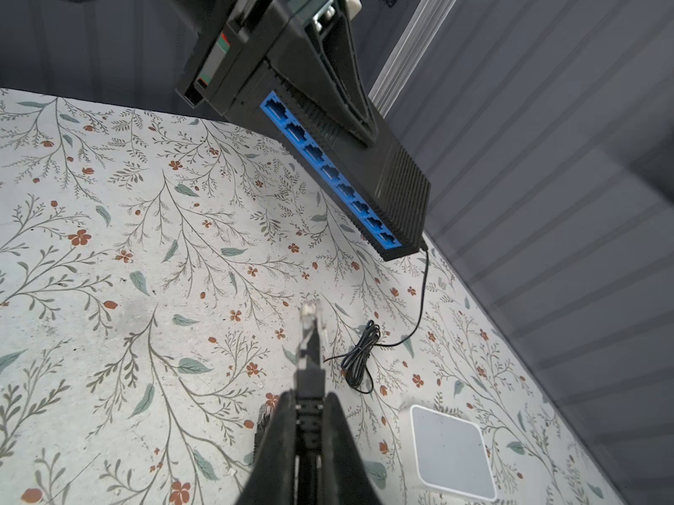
(1) Figure out whether pixel (175, 471) or pixel (369, 254) is nearer the camera.
[a] pixel (369, 254) [b] pixel (175, 471)
Solution: b
(2) How far away from the viewer does pixel (144, 410) sit?
[a] 225 mm [b] 138 mm [c] 85 mm [d] 52 mm
Solution: a
(3) What's the distance to pixel (190, 196) from the camera position?
[a] 374 mm [b] 235 mm
Solution: a
(4) how far away is pixel (435, 321) from the camera in this shot
[a] 1249 mm [b] 771 mm [c] 476 mm
Solution: c
(5) Pixel (639, 486) — depth?
[a] 468 mm [b] 1424 mm [c] 817 mm
Solution: a
(6) What's the distance from my viewpoint to pixel (578, 406)?
[a] 273 mm [b] 510 mm
Solution: b
